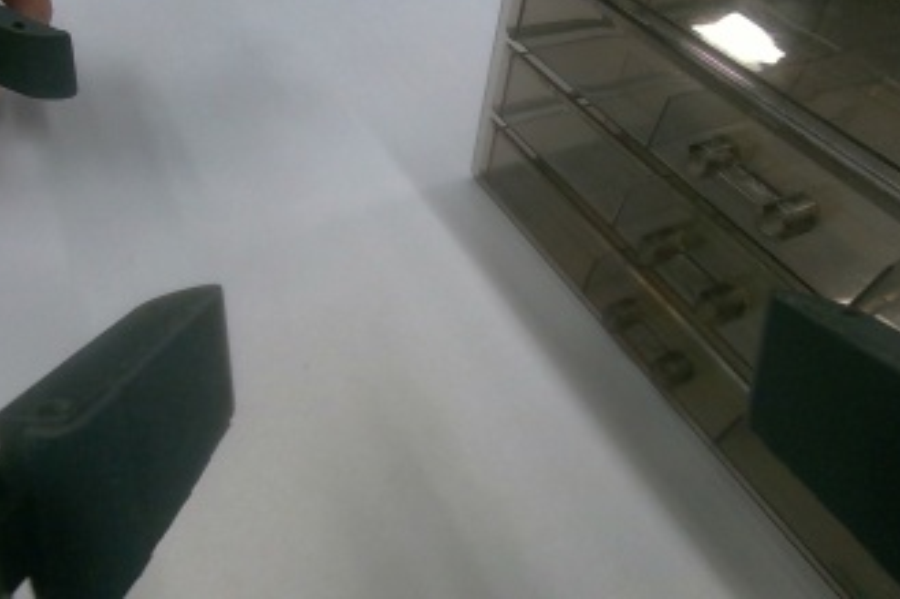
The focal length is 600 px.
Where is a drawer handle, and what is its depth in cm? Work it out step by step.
Location: (786, 211)
Endpoints: (691, 145), (808, 231)
Apparent span = √((808 - 691)² + (231 - 145)²) = 145 px
Physical span ≈ 3.6 cm
Depth = focal length · physical span / apparent span = 600 · 3.6 / 145 = 14.9 cm
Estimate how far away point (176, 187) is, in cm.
25.4
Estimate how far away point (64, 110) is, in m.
0.277
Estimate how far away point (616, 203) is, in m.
0.202
